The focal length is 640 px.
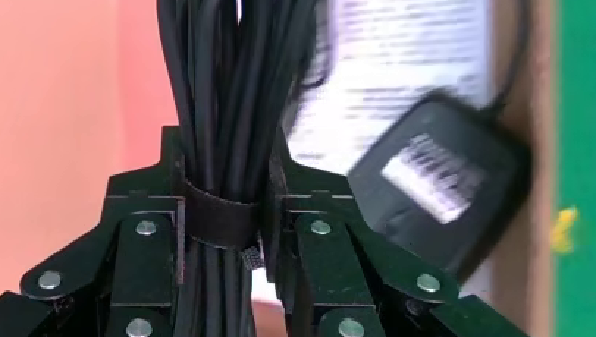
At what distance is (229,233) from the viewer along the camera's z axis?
14.3cm

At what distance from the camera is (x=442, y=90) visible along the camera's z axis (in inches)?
9.88

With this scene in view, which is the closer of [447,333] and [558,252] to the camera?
[447,333]

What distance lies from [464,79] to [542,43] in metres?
0.029

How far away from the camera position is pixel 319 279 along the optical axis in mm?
109

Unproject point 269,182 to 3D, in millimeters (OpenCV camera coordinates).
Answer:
(-7, 3, 144)

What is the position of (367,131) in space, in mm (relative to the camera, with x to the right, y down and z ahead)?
(27, -15, 267)

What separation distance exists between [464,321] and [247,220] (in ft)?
0.176

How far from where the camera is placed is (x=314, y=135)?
0.279 meters

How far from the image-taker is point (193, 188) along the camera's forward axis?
5.61 inches

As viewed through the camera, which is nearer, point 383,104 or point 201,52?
point 201,52

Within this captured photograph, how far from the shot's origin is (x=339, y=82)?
270mm

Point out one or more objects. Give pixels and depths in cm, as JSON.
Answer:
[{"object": "black mouse", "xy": [442, 179], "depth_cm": 24.2}]

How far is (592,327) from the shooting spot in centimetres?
24.3

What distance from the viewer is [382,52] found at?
0.260 meters

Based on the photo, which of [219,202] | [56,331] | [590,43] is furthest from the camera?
[590,43]

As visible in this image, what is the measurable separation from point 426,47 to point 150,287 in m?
0.178

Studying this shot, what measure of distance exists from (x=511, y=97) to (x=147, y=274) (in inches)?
6.85
